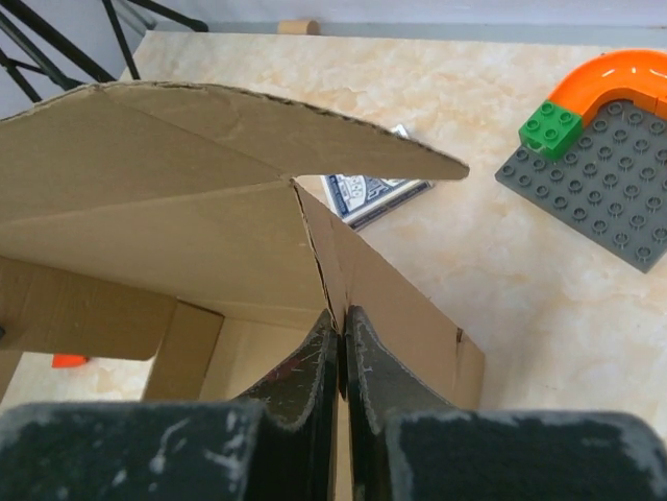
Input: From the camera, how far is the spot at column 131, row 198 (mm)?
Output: The depth is 159 mm.
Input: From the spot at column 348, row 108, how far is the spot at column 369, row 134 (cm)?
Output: It's about 38.0 cm.
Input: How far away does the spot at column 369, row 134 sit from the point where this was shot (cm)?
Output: Looks like 10.7 cm.
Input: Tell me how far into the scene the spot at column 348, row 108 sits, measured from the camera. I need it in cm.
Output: Looks like 46.8 cm.
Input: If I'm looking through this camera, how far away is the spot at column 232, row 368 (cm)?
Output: It's 39.6 cm away.
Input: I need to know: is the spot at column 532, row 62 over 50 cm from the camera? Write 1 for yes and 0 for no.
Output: 0
